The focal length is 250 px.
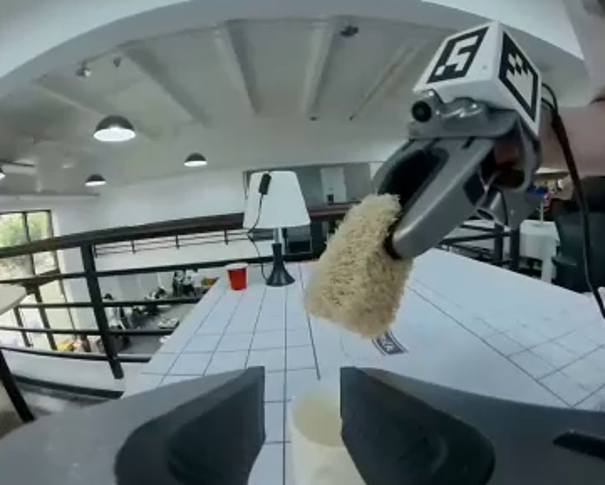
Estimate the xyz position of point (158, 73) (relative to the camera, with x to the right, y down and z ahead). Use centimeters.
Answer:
(-249.2, -294.6, 357.1)

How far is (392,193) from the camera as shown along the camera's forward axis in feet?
0.690

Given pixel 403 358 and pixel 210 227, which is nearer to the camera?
pixel 403 358

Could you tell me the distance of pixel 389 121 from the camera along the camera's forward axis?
6862 millimetres

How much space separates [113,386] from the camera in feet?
3.970

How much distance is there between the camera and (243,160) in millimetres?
6541

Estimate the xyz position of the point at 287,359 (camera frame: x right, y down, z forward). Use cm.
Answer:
(-2.6, 20.5, 41.6)

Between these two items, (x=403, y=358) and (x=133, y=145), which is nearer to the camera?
(x=403, y=358)

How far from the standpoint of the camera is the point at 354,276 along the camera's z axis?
154 mm

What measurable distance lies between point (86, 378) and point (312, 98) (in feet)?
19.996

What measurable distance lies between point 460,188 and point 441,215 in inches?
0.84

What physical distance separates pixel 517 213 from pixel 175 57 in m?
5.077

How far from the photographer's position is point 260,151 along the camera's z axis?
656.0 cm

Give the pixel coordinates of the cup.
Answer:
(319,443)

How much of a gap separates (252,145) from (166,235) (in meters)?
5.928

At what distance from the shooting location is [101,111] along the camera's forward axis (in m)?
3.962

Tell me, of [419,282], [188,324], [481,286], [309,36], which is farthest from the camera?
[309,36]

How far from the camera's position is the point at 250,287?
2.720 feet
